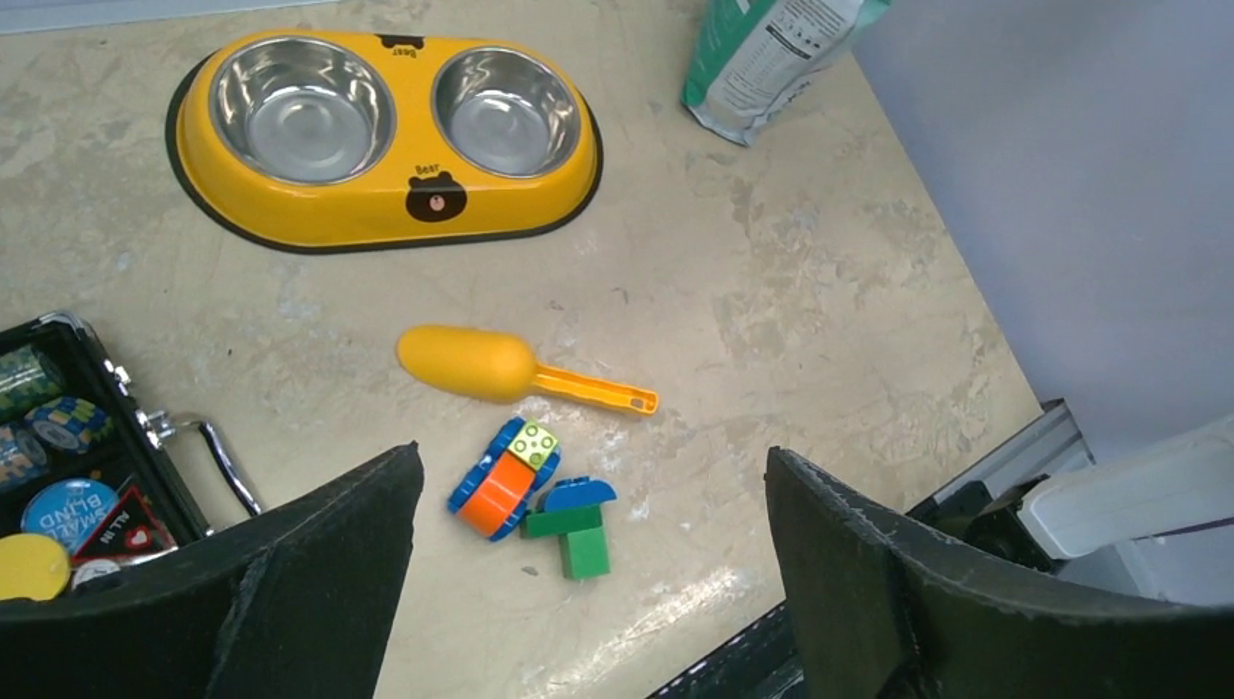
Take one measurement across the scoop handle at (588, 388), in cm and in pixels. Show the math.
Physical span ~ 11.5 cm
Edges: (536, 376), (657, 406)
Apparent span = sqrt((657 - 536)**2 + (406 - 376)**2) = 125 px
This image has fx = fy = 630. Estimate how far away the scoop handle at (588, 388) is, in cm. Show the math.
Depth = focal length * physical span / apparent span = 630 * 11.5 / 125 = 58.0 cm
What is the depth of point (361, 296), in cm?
53.6
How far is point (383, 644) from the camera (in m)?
0.122
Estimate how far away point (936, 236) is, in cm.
81.0
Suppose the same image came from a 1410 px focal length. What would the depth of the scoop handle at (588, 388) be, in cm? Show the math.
Depth = focal length * physical span / apparent span = 1410 * 11.5 / 125 = 129.7 cm
